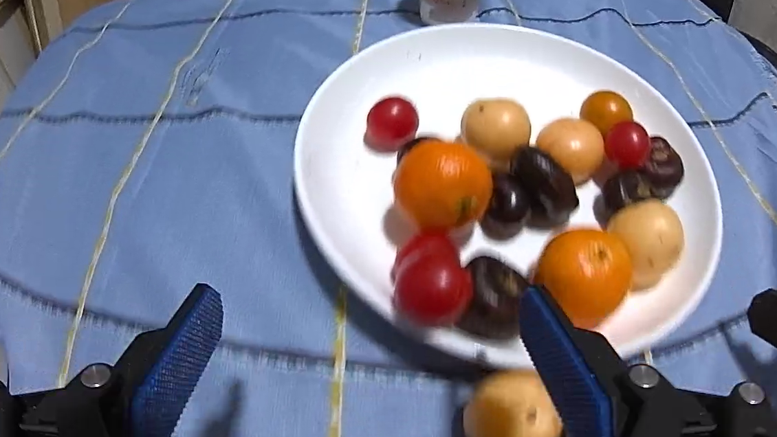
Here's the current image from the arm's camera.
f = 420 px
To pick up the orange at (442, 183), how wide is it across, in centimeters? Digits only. 4.4
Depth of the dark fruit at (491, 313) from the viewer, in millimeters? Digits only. 156
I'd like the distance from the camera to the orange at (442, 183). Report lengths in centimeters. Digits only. 18.0
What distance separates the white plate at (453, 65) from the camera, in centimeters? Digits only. 30.5
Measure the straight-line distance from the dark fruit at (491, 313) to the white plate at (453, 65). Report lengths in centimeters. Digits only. 20.4
